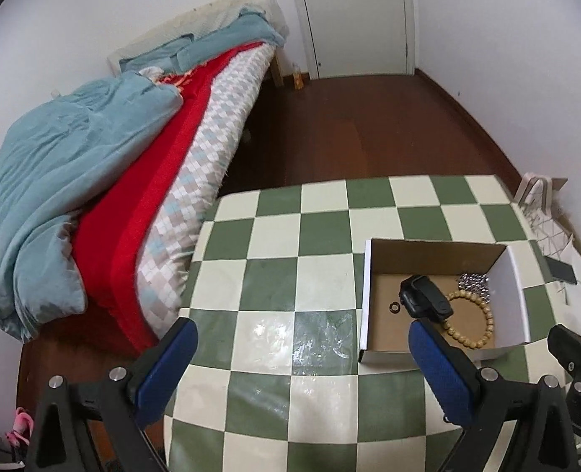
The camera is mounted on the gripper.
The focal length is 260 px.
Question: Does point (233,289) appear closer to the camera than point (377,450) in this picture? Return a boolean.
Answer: False

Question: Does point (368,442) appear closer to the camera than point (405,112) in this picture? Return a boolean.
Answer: True

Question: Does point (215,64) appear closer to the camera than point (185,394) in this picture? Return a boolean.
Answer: False

